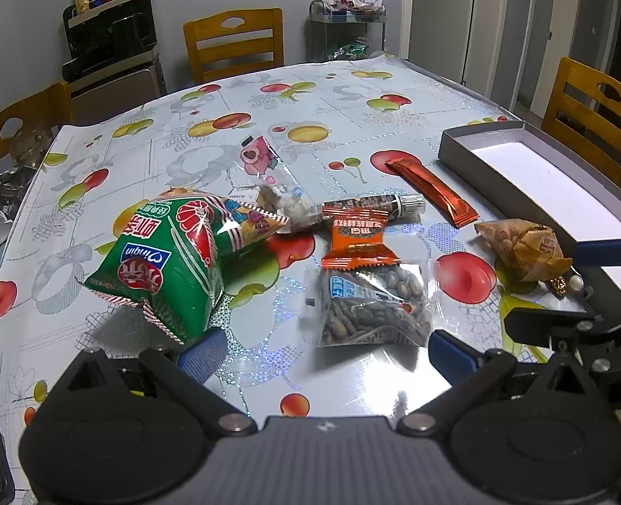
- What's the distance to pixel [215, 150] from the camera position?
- Around 15.3 in
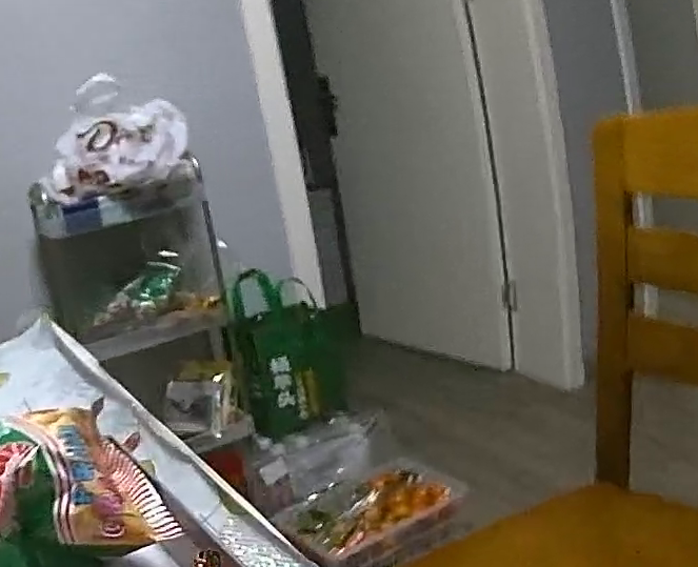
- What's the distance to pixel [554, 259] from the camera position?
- Around 96.8 in
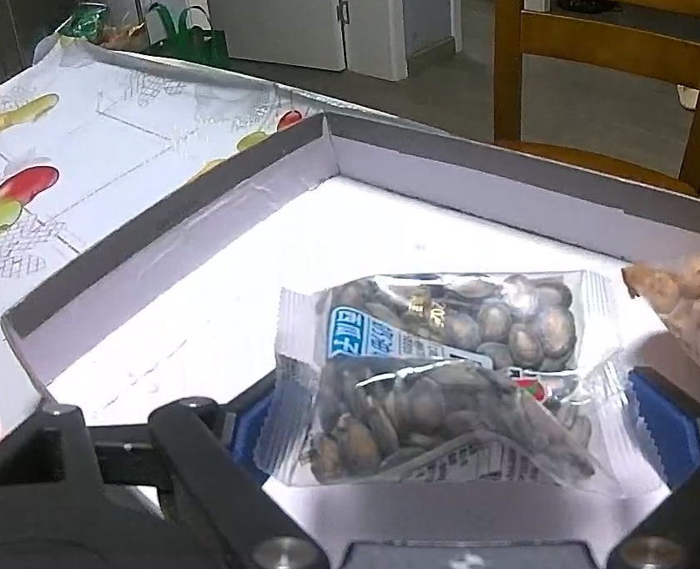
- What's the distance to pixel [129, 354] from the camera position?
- Around 9.4 in
